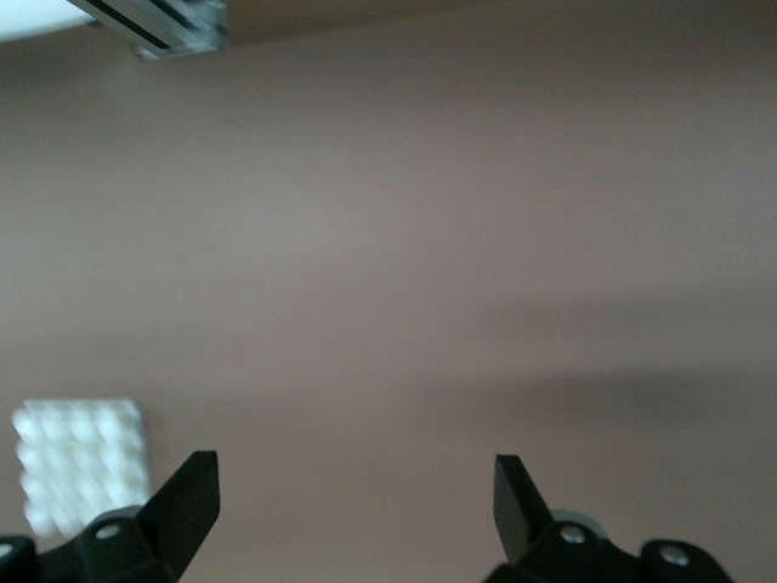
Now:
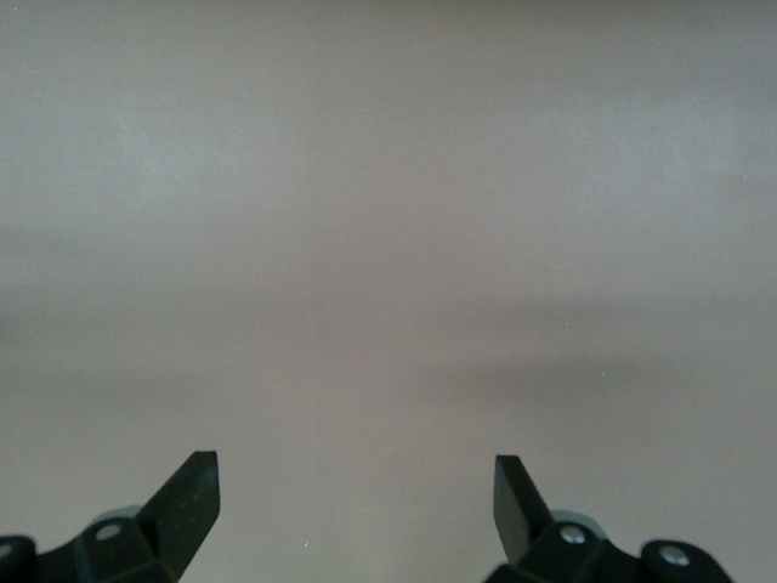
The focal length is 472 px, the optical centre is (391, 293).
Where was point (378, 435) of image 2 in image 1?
out of view
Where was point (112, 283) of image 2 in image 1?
[429, 460]
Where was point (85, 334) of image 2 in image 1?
[395, 522]
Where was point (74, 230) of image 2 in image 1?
[386, 396]
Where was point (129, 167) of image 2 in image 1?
[454, 318]
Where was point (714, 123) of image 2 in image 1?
out of view
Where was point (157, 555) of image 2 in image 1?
on the gripper
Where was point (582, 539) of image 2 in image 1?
on the gripper
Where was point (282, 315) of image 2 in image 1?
[658, 504]
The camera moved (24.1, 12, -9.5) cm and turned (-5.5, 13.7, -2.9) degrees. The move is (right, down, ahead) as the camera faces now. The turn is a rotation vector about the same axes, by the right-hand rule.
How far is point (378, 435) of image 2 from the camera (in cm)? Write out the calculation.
Same point in image 1: out of view, so can't triangulate
Depth ≈ 57.2 cm
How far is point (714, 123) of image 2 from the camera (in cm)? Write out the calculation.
Same point in image 1: out of view, so can't triangulate
Depth ≈ 52.8 cm
